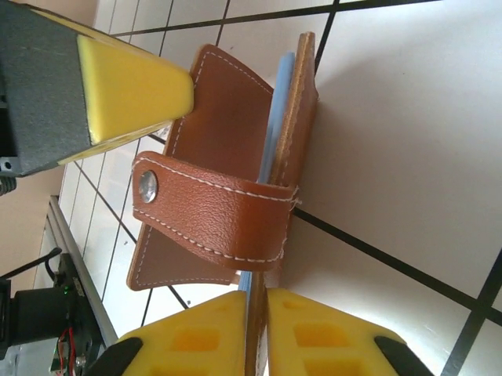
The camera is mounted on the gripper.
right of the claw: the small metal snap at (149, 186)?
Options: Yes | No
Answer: No
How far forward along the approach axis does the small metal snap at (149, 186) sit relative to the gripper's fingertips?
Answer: 0.5 inches
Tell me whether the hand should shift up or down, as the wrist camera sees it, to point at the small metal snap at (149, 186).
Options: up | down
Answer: up
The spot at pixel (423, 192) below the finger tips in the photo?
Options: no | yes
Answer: no
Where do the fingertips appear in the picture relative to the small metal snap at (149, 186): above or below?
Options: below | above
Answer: below
